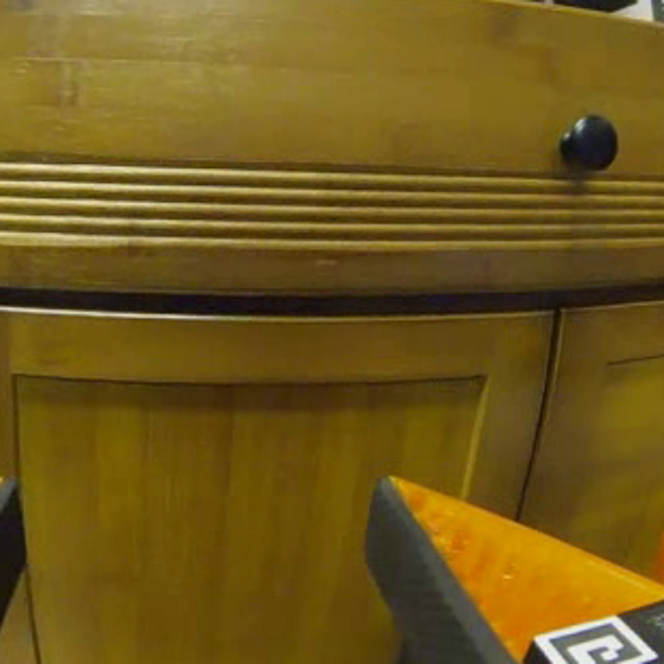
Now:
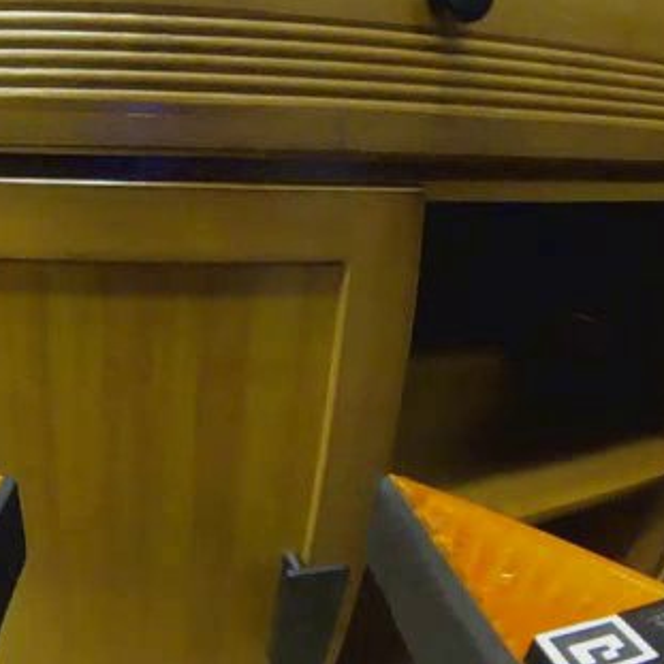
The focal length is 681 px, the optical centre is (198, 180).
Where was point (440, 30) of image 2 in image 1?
[570, 176]
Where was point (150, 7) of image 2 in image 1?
[330, 164]
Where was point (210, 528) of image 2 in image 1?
[352, 602]
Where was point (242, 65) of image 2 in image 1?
[407, 214]
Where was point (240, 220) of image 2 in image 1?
[402, 347]
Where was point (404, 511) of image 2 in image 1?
on the gripper
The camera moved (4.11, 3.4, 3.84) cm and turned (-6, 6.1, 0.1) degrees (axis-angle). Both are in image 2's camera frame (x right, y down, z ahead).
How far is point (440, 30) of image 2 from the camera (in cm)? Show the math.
Match in image 1: (570, 176)
Lens distortion: too large to triangulate
Depth by eye: about 25.2 cm
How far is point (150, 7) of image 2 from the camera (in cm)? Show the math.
Match in image 1: (330, 164)
Lens distortion: too large to triangulate
Depth by eye: about 23.6 cm
